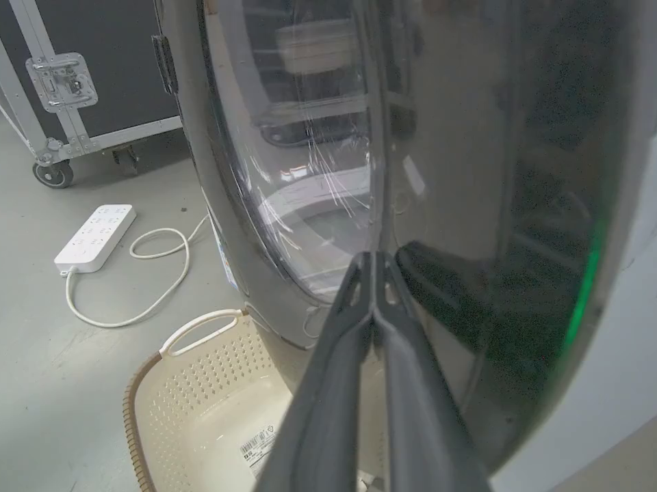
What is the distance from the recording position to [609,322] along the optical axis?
0.175 meters

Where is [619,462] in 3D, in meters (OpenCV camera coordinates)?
(0.461, 0.349, 0.468)

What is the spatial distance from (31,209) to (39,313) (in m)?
0.474

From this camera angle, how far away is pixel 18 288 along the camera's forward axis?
2.578 ft

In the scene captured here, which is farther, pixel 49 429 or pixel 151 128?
pixel 151 128

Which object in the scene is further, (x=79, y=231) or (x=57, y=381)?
(x=79, y=231)

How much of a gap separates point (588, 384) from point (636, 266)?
0.095 metres

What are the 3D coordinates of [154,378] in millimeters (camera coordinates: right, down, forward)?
(-230, 176, 469)

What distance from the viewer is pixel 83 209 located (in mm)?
1029

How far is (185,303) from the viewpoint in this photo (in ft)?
2.446

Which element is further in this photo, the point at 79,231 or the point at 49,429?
the point at 79,231

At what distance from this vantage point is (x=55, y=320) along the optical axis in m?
0.719

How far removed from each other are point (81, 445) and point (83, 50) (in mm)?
909

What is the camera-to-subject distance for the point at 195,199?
3.482ft

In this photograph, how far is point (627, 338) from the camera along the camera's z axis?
0.170 meters

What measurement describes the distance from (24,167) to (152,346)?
3.426ft

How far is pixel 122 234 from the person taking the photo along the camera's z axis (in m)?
0.929

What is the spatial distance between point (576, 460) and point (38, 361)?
82.7 centimetres

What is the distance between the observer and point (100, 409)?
1.880ft

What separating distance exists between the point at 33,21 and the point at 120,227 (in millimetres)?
515

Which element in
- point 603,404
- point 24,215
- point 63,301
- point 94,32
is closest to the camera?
point 603,404

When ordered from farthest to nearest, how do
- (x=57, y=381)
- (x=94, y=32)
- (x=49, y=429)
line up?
(x=94, y=32) → (x=57, y=381) → (x=49, y=429)

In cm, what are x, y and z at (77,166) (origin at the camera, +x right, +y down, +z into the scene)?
(-86.7, -27.7, 123.6)
